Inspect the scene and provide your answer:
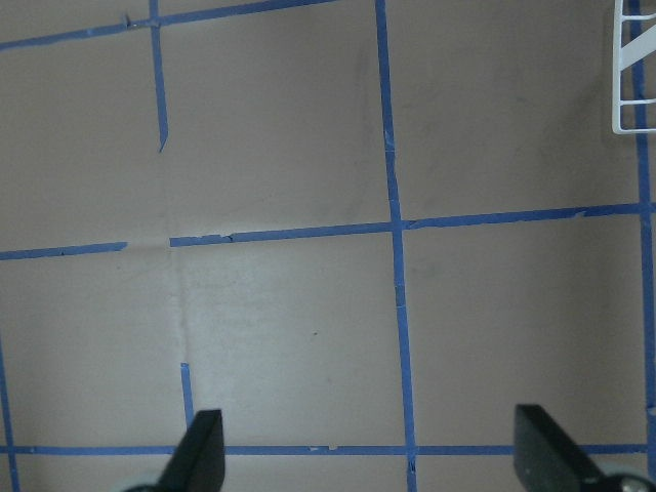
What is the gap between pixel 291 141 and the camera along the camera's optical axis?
50.2cm

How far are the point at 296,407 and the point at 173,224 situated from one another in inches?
9.55

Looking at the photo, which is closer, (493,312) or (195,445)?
(195,445)

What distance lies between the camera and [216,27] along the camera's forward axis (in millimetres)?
505

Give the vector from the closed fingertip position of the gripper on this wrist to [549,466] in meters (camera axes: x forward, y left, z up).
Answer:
(-0.039, -0.044, 0.001)

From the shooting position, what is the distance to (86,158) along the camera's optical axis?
0.54 m

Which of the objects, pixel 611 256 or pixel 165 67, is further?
pixel 165 67

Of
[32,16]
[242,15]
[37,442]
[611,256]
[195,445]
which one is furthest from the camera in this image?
[37,442]

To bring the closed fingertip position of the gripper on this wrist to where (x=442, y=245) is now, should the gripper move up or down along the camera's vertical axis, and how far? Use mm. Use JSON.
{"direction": "up", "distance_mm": 58}

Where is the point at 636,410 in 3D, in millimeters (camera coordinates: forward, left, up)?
(471, -304, -164)

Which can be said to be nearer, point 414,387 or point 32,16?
point 414,387

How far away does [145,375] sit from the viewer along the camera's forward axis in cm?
54.7

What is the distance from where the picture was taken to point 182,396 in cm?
54.2

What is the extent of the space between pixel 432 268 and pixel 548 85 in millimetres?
210

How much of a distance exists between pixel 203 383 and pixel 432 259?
0.29m

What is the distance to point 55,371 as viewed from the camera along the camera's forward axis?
564mm

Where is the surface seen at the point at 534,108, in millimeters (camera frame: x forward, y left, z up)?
(465, -199, 135)

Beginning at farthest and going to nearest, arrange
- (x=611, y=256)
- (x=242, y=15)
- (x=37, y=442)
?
(x=37, y=442) > (x=242, y=15) > (x=611, y=256)

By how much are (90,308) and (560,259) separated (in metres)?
0.51

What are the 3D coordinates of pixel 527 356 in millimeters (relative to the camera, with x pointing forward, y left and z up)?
(483, -200, -112)

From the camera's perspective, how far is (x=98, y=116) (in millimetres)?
532

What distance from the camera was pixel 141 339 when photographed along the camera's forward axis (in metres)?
0.54

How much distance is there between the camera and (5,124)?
1.801 feet

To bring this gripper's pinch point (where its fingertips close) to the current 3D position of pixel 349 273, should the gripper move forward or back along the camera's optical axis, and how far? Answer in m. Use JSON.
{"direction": "forward", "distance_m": 0.344}

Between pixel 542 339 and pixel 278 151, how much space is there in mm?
333

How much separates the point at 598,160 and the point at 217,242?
0.40 meters

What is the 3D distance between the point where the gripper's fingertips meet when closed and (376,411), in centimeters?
37.2
